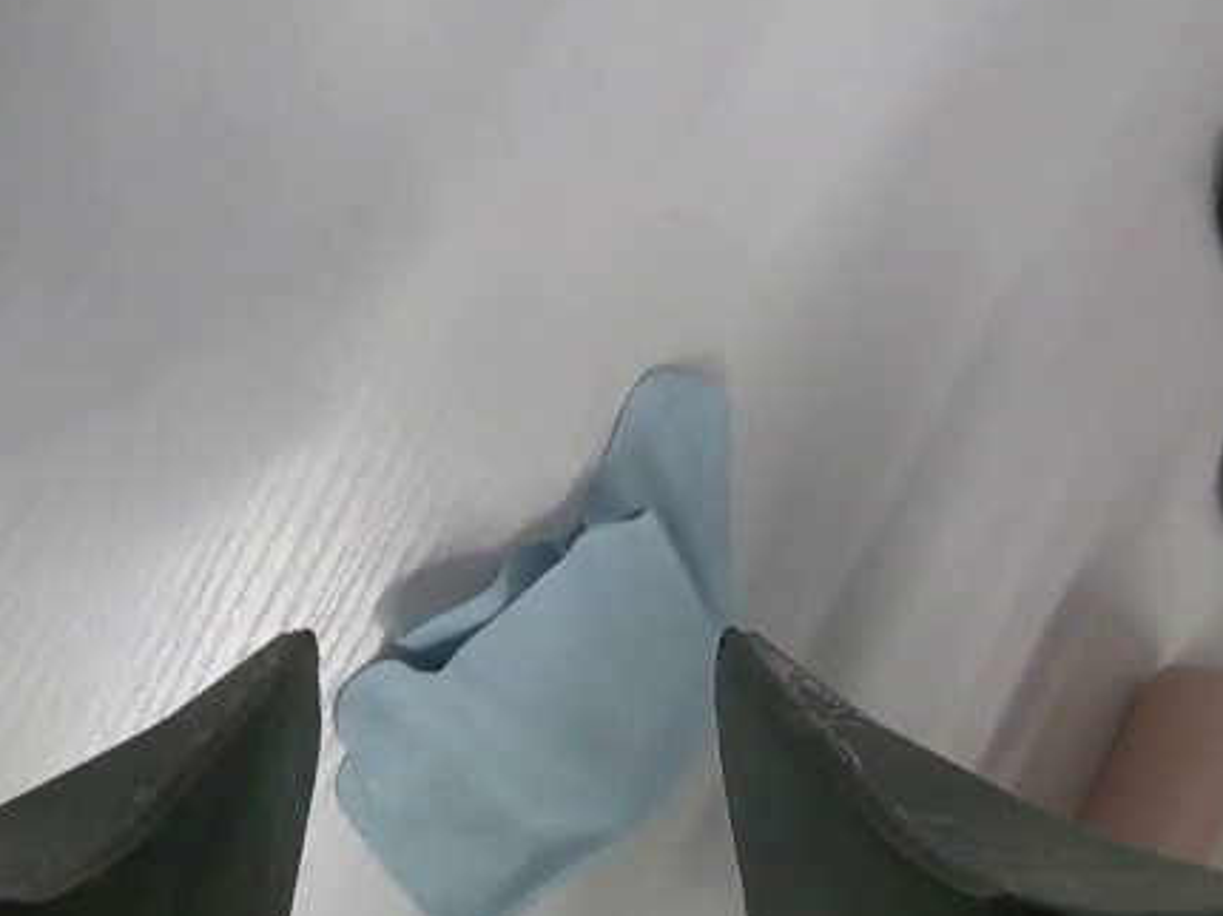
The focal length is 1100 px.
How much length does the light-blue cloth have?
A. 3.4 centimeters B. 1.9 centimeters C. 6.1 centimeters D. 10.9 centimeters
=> D.
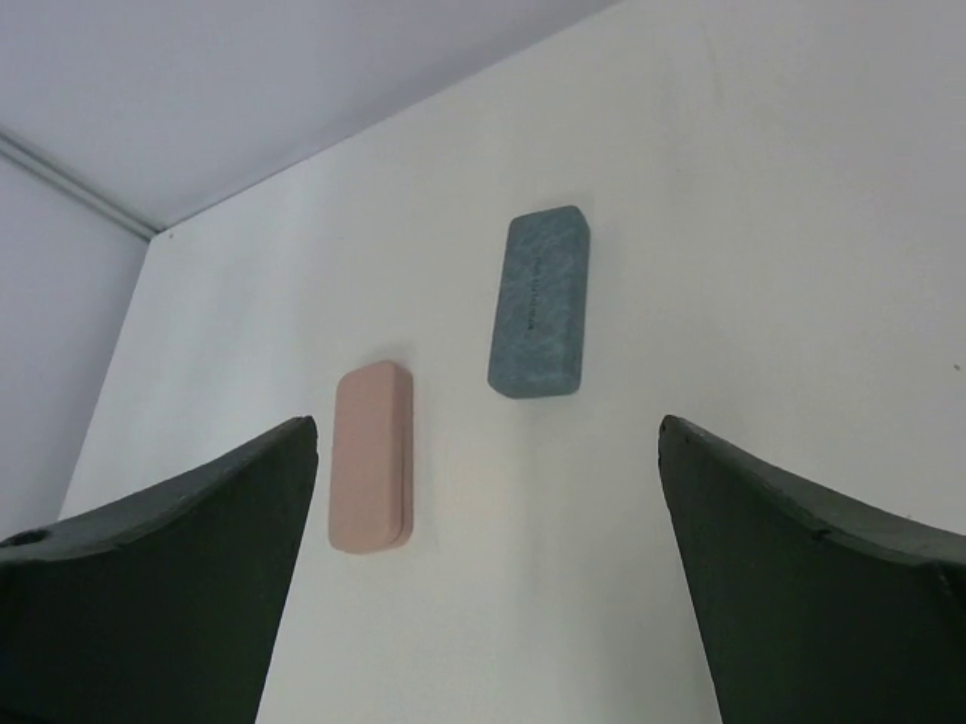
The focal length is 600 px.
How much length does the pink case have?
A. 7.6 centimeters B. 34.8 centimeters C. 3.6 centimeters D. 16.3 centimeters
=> D.
